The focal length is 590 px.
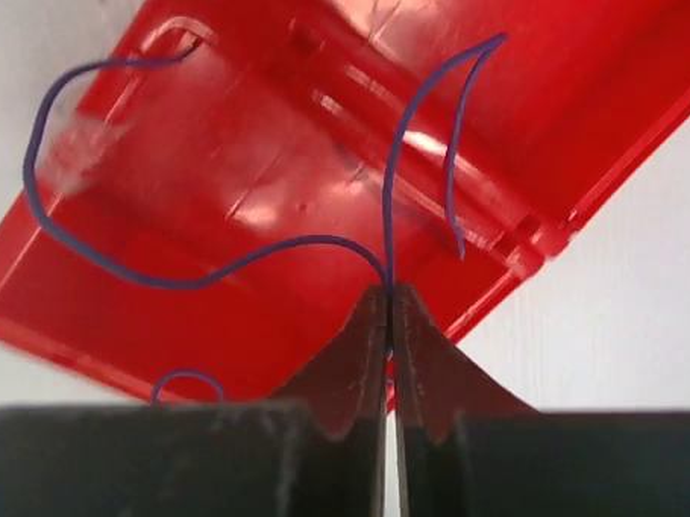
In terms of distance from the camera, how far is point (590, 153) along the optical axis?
0.740ft

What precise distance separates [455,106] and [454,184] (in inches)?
3.04

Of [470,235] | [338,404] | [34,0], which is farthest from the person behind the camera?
[34,0]

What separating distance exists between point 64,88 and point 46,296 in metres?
0.082

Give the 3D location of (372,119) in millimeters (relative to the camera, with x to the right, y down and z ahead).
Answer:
(8, -38, 161)

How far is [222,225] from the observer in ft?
0.839

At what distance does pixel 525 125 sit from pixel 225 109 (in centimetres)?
12.5

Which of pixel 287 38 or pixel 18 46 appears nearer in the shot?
pixel 287 38

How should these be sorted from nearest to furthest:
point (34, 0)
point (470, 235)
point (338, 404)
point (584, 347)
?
point (338, 404) < point (470, 235) < point (34, 0) < point (584, 347)

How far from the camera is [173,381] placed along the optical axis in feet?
0.682

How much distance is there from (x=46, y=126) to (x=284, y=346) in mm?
129

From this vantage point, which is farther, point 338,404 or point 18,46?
point 18,46

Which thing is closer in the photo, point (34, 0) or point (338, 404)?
point (338, 404)

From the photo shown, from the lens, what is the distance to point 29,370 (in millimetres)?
289

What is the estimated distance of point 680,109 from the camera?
206 mm

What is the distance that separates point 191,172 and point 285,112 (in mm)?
45

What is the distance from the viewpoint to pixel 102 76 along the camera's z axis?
14.8 cm

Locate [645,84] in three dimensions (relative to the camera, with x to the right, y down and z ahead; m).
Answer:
(0.117, -0.068, 0.218)

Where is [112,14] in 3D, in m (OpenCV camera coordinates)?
(-0.082, -0.087, 0.211)

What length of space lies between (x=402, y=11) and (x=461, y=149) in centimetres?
7.8

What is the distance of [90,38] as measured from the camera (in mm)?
214

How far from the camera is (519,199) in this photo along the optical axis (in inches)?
7.06

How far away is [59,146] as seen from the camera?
0.510 ft
